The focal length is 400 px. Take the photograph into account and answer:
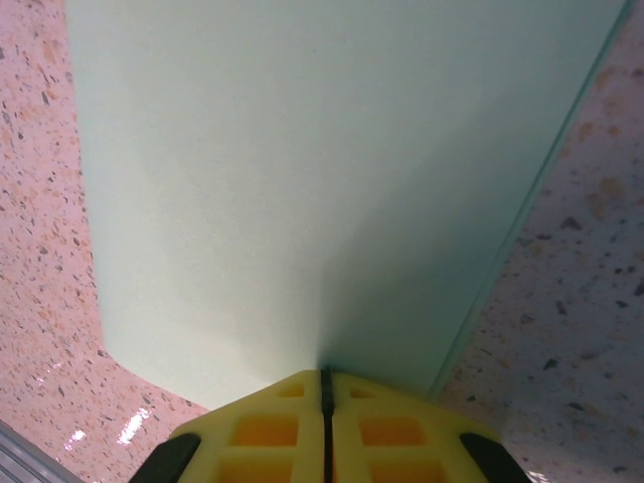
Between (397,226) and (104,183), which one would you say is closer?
(397,226)

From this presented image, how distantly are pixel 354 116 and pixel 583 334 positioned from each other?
52 millimetres

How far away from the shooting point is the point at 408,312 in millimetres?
76

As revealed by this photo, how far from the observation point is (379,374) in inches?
3.33

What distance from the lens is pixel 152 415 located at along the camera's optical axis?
137 mm

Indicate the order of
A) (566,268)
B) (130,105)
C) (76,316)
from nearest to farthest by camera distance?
1. (566,268)
2. (130,105)
3. (76,316)

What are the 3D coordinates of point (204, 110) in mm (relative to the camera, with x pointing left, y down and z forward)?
(24, -27, 78)

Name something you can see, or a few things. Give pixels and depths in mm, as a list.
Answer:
- paper (301, 180): 75 mm

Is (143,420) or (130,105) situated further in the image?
(143,420)

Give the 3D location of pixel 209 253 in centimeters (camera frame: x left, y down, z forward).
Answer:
(2.7, 0.2, 9.3)

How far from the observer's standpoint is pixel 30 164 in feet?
0.37

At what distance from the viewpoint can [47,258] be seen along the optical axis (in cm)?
12.9

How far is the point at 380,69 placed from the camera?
0.06 m

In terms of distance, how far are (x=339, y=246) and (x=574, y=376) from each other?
0.05 metres

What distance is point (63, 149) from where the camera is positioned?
104 millimetres

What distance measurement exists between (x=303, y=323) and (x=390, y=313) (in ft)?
0.07

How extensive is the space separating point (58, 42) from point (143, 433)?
0.13 m

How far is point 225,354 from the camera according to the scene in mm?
104
